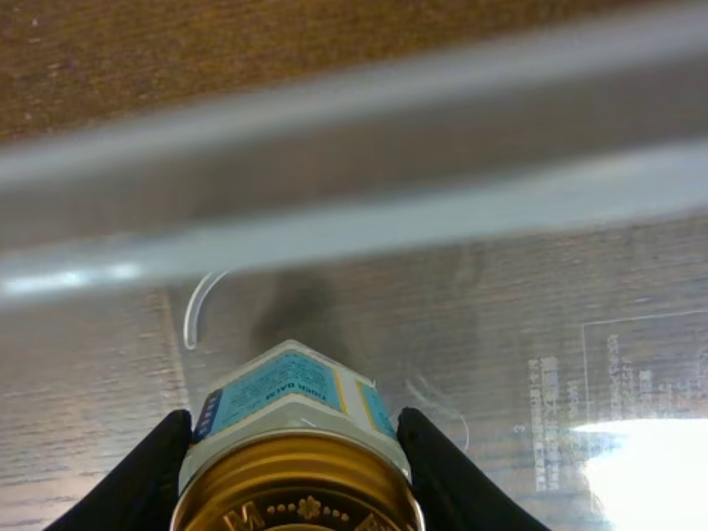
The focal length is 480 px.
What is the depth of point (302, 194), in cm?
11.6
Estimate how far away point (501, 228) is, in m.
0.111
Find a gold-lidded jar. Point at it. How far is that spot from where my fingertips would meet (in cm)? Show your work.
Where the fingertips would meet: at (297, 435), depth ≈ 9.5 cm
Gold-lidded jar: at (297, 479), depth ≈ 6.5 cm
Ahead = object depth − fingertip depth = 6.5 − 9.5 = -3.0 cm
Right of the fingertips ≈ 0.0 cm
Down from the fingertips ≈ -0.4 cm
Total distance = √(ahead² + right² + down²) = √((-3.0)² + 0.0² + (-0.4)²) = 3.0 cm
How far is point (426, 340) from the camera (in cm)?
11.8
